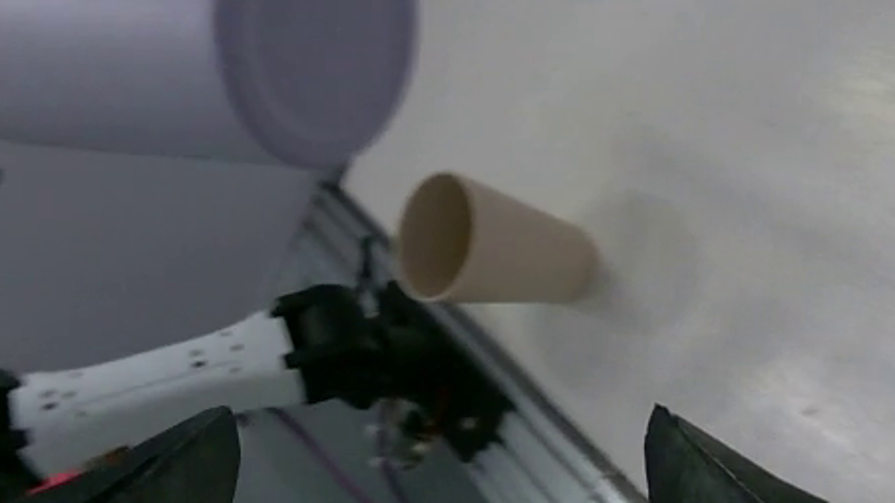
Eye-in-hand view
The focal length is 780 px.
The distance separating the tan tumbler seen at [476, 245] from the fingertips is 34.0 cm.
